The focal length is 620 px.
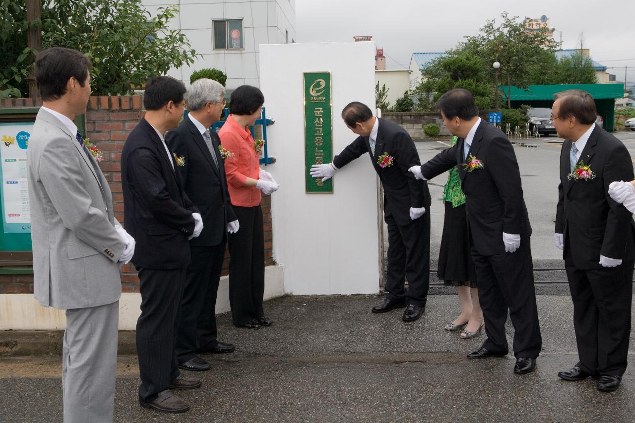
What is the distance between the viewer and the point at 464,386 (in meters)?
3.99

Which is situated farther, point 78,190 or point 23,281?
point 23,281

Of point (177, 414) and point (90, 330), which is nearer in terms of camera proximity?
point (90, 330)

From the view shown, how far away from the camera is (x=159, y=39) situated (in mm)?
6934

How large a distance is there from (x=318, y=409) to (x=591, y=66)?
58947 millimetres

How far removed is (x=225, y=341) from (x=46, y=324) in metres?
1.45

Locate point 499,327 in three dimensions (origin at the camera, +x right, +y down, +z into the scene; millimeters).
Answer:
(1304, 832, 4449)

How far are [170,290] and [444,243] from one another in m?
2.29

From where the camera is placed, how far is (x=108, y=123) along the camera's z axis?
4.88m

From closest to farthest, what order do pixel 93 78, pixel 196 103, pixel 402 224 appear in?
1. pixel 196 103
2. pixel 402 224
3. pixel 93 78

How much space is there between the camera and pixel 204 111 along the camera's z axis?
14.3ft

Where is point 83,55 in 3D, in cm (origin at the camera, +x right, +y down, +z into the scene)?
(-113, -75, 299)

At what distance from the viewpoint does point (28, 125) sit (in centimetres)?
484

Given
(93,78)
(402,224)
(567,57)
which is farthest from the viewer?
(567,57)

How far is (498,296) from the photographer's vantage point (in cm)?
447

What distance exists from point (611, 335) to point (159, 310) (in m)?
2.80

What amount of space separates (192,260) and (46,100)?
5.56 feet

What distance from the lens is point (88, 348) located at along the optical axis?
298cm

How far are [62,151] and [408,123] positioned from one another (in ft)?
104

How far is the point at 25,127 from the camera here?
15.9 ft

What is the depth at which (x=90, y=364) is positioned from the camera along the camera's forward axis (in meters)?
2.99

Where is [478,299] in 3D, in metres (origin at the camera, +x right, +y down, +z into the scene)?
(1.24, 0.68, 4.79)
